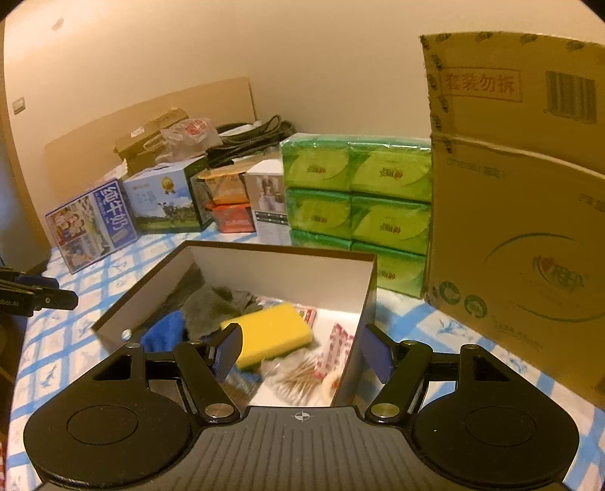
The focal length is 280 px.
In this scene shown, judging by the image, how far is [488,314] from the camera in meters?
0.329

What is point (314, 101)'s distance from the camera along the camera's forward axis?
1193 millimetres

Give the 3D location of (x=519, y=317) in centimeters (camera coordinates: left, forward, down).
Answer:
(-28.1, 28.1, 7.3)

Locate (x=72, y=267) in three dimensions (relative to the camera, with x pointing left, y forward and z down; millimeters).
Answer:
(748, 703, 24)

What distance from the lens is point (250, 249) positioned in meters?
0.444

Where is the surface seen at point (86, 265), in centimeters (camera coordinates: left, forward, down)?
(70.7, 73.6, 1.5)

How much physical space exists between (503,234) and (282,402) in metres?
0.336

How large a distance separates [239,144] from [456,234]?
1157mm

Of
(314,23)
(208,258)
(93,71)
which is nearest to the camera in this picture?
(208,258)

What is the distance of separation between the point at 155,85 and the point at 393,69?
1.302 m

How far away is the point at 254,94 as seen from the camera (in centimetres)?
156.4

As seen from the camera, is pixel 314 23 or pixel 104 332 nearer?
pixel 104 332

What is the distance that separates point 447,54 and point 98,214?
3.119 feet

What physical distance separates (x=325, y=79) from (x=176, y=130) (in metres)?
0.733

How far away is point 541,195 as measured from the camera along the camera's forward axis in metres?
0.205

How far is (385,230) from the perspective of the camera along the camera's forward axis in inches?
16.86

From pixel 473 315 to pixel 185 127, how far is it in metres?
1.371

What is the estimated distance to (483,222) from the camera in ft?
0.946

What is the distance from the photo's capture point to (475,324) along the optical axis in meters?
0.358

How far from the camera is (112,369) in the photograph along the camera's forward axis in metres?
0.070

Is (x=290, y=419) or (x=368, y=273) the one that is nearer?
(x=290, y=419)

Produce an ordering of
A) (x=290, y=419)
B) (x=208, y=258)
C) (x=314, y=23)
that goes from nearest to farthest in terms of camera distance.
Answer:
(x=290, y=419) → (x=208, y=258) → (x=314, y=23)
